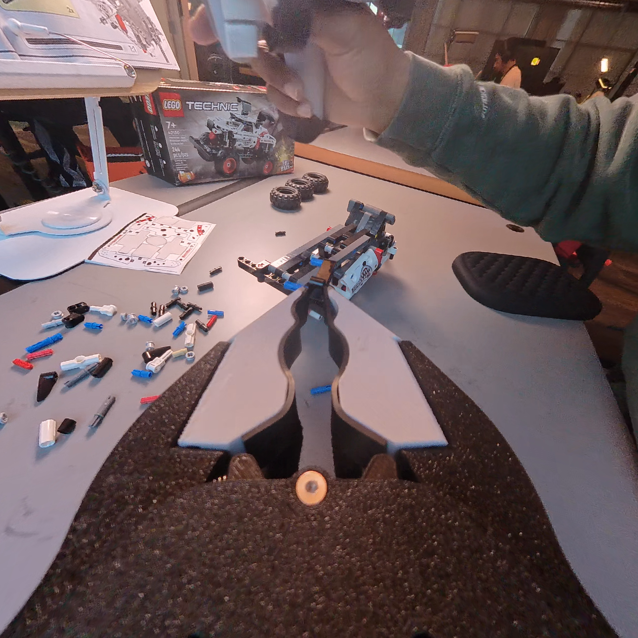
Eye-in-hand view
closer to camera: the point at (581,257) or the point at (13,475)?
the point at (13,475)
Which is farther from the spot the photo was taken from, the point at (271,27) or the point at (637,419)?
the point at (637,419)
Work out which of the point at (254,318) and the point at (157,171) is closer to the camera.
the point at (254,318)
